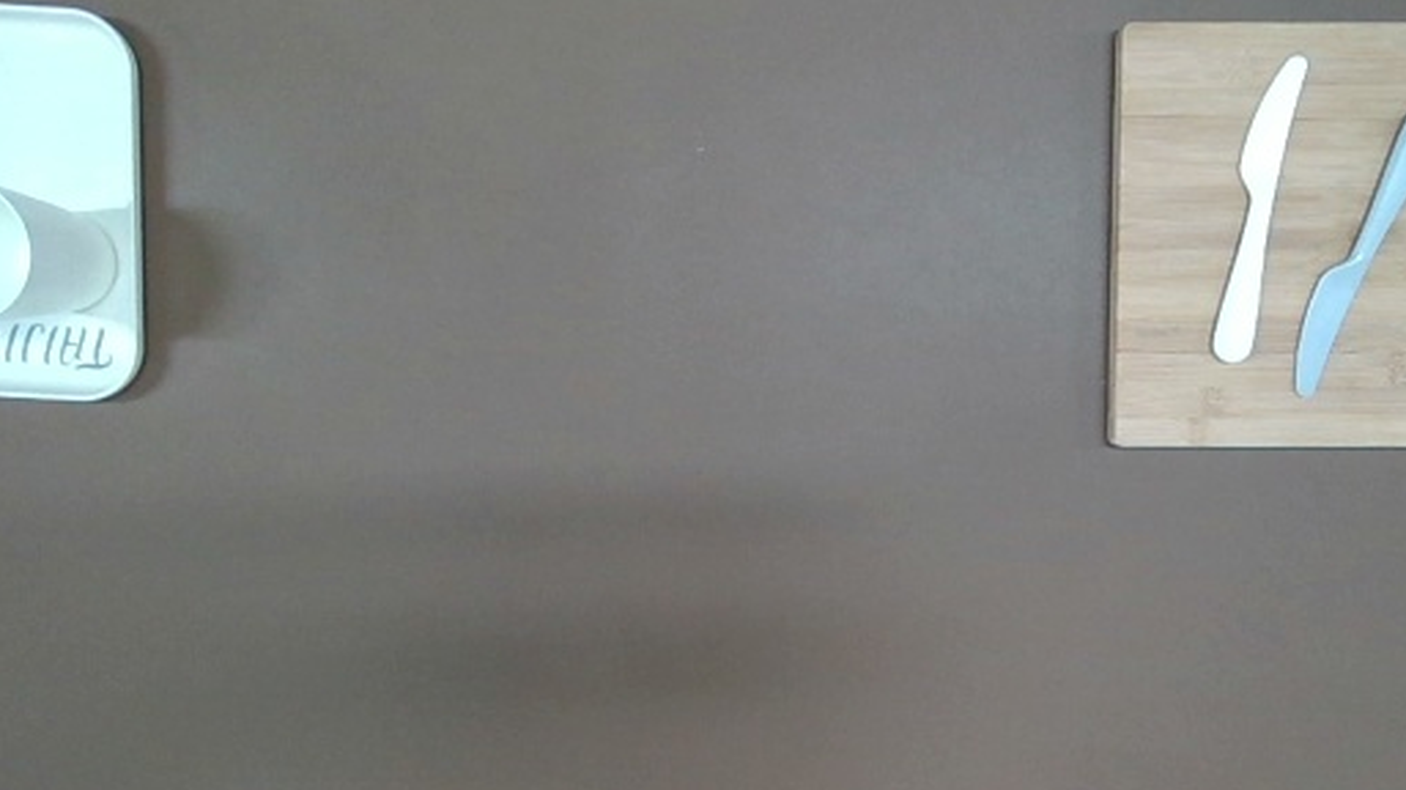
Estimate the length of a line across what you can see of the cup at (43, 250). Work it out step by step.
True size ≈ 6.0 cm
Edge pixels: (43, 201), (43, 314)
Apparent size = 314 - 201 = 113 px
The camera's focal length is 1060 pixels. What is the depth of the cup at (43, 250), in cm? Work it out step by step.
Distance from the camera = focal length × true size / apparent size = 1060 × 6.0 / 113 = 56.3 cm
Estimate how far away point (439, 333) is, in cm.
62.1
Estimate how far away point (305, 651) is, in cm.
64.1
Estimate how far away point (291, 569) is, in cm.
63.6
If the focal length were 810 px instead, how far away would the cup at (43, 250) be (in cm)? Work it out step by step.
Distance from the camera = focal length × true size / apparent size = 810 × 6.0 / 113 = 43.0 cm
